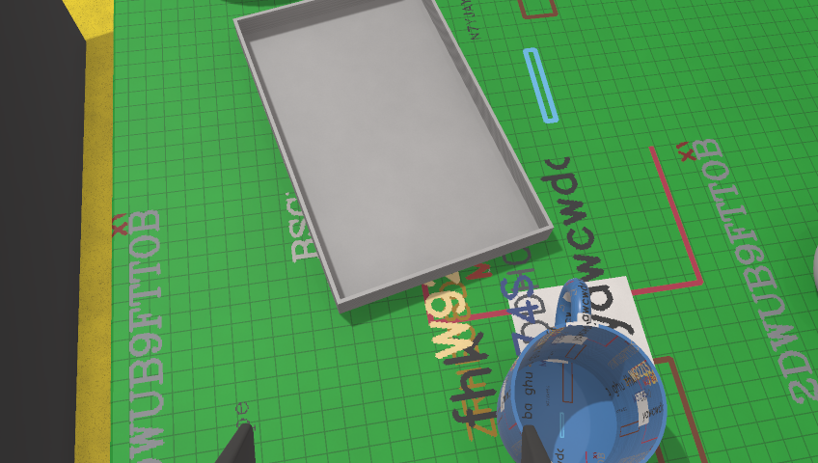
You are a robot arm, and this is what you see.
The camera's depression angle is 65 deg.
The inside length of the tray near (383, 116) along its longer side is 206 mm.
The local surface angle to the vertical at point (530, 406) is 90 deg.
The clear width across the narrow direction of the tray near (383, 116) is 128 mm.
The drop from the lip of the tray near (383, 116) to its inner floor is 15 mm.
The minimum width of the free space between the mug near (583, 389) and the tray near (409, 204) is 39 mm.
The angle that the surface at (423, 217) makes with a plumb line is 90 deg.
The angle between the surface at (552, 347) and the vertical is 4 deg.
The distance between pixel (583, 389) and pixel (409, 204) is 146 mm.
